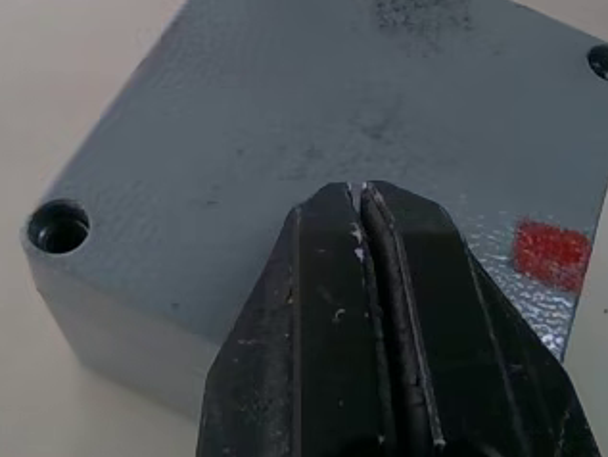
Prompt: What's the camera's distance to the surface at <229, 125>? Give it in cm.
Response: 10.9 cm

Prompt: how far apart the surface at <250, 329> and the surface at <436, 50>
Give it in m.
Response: 0.069 m

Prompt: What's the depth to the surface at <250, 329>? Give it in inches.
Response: 2.8 in

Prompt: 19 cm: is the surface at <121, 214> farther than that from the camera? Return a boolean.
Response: False

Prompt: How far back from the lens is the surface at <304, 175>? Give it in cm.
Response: 10.8 cm

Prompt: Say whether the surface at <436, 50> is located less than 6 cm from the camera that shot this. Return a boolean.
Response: False

